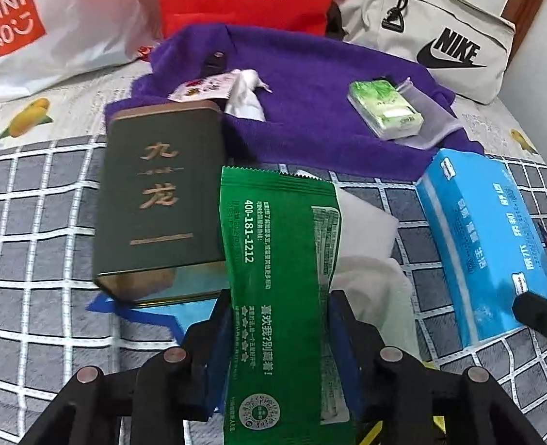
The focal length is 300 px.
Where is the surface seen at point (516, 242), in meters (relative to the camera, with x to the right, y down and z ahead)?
(0.182, 0.015, 0.169)

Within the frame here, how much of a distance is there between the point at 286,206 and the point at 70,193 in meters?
0.181

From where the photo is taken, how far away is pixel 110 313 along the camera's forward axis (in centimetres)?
16.4

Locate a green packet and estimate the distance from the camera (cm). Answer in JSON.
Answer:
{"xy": [281, 273], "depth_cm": 11.6}

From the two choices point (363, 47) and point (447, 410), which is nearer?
point (447, 410)

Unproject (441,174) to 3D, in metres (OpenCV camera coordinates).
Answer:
(0.139, -0.040, 0.217)

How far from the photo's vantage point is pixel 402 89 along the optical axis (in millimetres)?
319

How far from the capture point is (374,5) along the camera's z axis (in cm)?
32.3

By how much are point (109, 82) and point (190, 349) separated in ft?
1.121

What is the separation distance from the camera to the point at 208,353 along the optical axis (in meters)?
0.081

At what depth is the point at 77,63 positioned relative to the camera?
259 millimetres

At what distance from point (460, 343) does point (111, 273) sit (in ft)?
0.782

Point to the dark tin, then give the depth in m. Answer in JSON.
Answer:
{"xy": [160, 201], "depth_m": 0.145}

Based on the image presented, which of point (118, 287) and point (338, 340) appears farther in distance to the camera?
point (118, 287)

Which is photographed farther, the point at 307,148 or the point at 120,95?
the point at 120,95

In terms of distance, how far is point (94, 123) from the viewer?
0.836ft

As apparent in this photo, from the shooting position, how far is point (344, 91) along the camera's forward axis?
32.1 centimetres

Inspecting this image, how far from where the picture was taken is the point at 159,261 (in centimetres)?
13.0

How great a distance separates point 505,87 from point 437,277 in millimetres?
665
